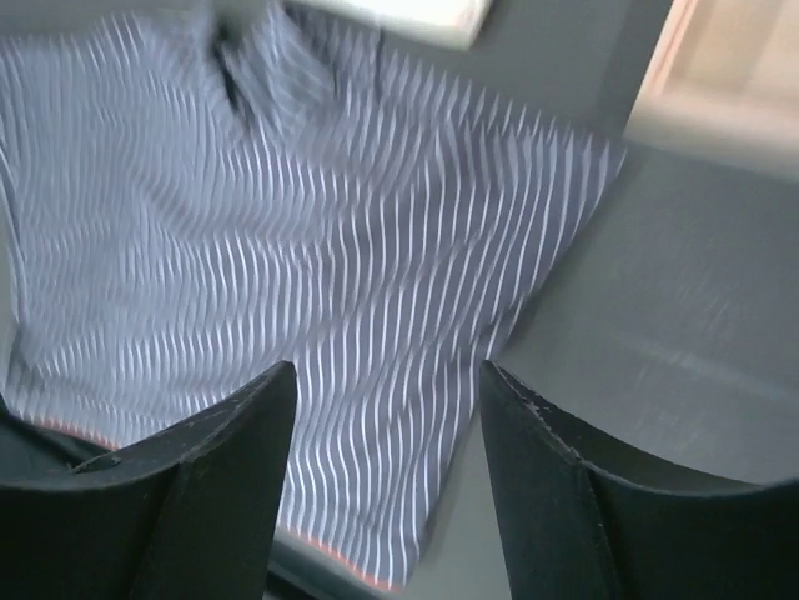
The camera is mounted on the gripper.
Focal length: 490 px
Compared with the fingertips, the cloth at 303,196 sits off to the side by 4.4 cm left.
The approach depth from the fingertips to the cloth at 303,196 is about 12.0 cm.
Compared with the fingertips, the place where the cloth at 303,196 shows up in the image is higher.
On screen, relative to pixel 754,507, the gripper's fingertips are higher.
